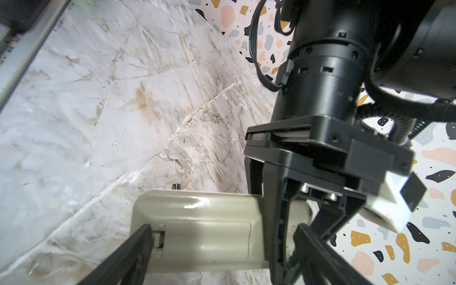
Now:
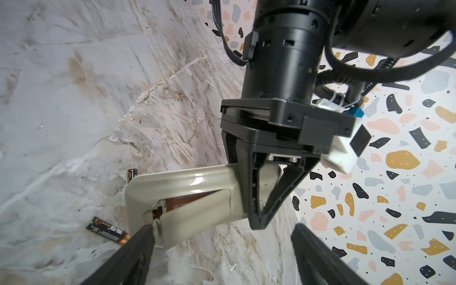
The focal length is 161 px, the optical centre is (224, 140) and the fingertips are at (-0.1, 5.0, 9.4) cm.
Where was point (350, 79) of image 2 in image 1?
[397, 114]
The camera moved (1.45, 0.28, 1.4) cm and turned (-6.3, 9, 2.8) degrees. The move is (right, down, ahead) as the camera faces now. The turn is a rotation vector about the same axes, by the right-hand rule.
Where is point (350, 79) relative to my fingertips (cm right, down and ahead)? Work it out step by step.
Same point in image 1: (397, 114)
Lens distortion: small, but non-square pixels can throw off triangulation
Depth ≈ 11.6 cm
Right of the camera ≈ 9.1 cm
Down from the camera ≈ -4.2 cm
Offset = (right, down, depth) - fingertips = (9.1, -4.2, 11.6) - (-0.1, 5.0, 9.4) = (9.2, -9.2, 2.2) cm
Would closing now pinch that exact spot? no
